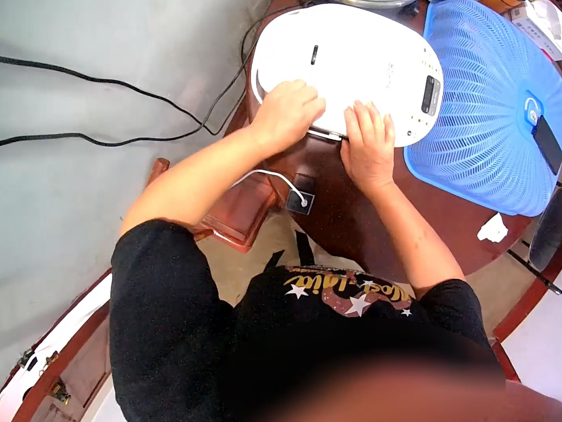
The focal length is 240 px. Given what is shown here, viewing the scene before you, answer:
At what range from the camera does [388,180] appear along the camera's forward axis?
0.377m

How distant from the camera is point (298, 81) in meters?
0.307

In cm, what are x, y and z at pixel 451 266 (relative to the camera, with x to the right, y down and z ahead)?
(26.0, 8.5, 29.9)

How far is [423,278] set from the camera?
12.30 inches

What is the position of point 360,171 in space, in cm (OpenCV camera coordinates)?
(12.8, -6.5, 37.6)

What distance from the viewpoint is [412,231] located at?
34.4 cm

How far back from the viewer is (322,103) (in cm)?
30.6

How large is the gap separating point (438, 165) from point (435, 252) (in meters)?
0.239

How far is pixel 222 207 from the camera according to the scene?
959 millimetres

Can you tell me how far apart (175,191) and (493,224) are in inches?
33.38

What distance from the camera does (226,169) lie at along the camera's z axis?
315 millimetres

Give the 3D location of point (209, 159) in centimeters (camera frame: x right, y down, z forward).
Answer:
(-9.4, -6.7, 30.3)

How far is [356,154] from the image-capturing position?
0.363 m

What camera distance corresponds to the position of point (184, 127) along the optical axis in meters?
0.616
